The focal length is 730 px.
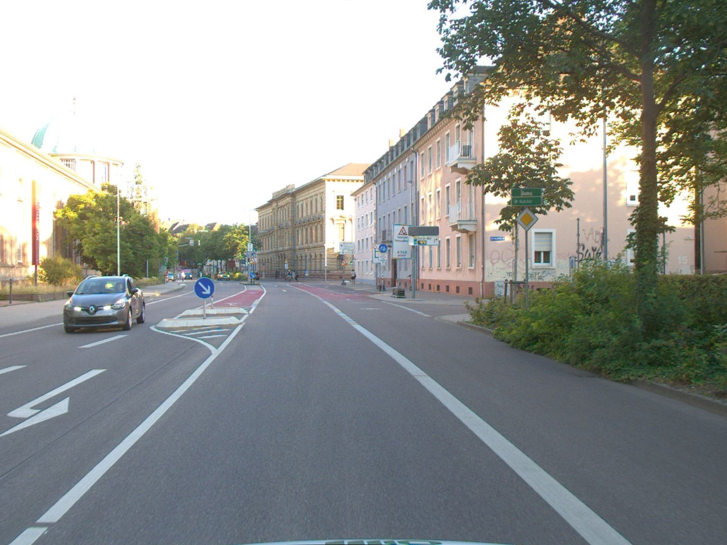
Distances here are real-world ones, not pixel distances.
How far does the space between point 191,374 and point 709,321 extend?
826 centimetres

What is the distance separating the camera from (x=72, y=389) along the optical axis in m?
9.67

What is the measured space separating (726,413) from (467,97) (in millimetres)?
9259

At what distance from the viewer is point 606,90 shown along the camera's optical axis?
645 inches

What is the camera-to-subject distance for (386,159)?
78.9 metres

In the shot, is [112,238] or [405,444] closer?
[405,444]

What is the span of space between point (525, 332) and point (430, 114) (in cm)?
4406

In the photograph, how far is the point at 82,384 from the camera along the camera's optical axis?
10.1 meters

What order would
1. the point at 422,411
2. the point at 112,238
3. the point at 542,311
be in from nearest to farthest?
the point at 422,411 → the point at 542,311 → the point at 112,238

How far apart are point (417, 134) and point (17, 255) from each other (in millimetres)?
32743

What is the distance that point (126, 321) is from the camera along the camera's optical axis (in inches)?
785

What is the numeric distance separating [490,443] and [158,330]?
14446 millimetres

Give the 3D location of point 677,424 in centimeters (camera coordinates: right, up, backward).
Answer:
(335, -155, -791)

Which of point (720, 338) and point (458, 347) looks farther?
point (458, 347)

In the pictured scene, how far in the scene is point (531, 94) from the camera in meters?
15.1

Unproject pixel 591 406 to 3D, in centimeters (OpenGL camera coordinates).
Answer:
(274, -154, -891)

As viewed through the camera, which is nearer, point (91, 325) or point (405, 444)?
point (405, 444)

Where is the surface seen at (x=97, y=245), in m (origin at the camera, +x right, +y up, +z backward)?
(-21.63, 2.08, -59.15)

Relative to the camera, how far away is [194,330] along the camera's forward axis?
62.4 ft

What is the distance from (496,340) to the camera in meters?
17.3

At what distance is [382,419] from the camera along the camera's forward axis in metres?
7.78

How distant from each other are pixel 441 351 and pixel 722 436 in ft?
24.8

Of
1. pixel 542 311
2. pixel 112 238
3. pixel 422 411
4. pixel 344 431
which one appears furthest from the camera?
pixel 112 238
